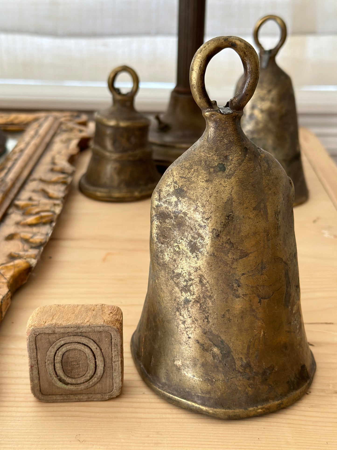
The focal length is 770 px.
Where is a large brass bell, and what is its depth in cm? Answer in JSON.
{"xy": [223, 269], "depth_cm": 30.3}
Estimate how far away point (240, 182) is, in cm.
29.7
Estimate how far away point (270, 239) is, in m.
0.305
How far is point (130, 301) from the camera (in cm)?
39.9
